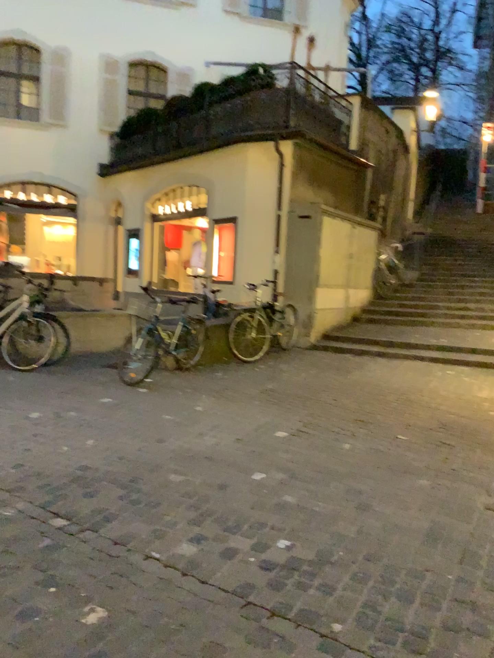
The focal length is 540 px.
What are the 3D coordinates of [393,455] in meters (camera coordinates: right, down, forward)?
(1.06, 0.95, 3.90)

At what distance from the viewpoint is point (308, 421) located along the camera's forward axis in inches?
182

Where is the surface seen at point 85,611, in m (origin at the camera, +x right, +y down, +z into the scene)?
(-0.62, 1.12, 2.10)

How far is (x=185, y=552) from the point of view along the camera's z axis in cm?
256

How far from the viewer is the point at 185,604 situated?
2186 millimetres

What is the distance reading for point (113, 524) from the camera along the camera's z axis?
2801mm

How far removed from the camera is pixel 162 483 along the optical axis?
10.9 ft

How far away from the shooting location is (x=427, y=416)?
15.8 feet

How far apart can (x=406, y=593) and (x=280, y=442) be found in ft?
6.11

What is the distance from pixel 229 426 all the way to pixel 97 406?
1.25 m

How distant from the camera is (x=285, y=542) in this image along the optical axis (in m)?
2.68

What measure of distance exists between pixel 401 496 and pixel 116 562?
170 cm

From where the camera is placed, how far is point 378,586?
236 cm

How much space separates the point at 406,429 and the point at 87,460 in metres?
2.52

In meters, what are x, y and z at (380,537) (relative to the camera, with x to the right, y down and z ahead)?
(0.68, 1.09, 2.76)

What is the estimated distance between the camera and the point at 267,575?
240cm
